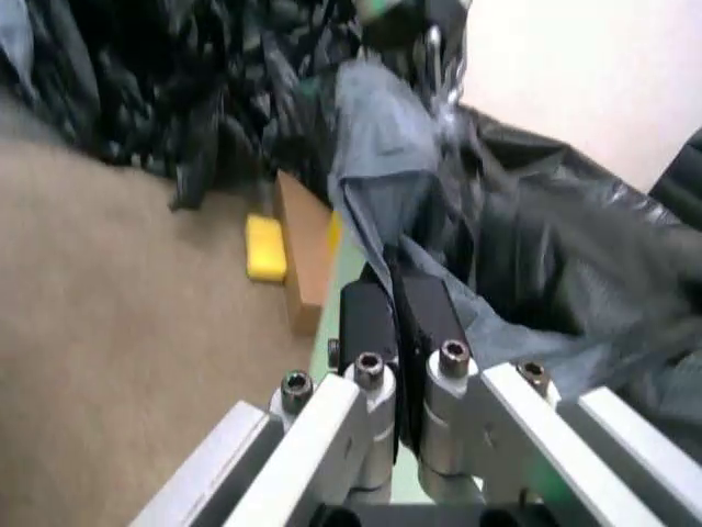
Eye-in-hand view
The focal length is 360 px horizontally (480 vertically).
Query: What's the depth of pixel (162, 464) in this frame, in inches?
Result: 11.5
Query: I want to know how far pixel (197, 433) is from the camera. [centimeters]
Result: 32.1
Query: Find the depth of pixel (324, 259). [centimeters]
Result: 52.1
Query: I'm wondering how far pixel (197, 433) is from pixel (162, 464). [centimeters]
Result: 3.5
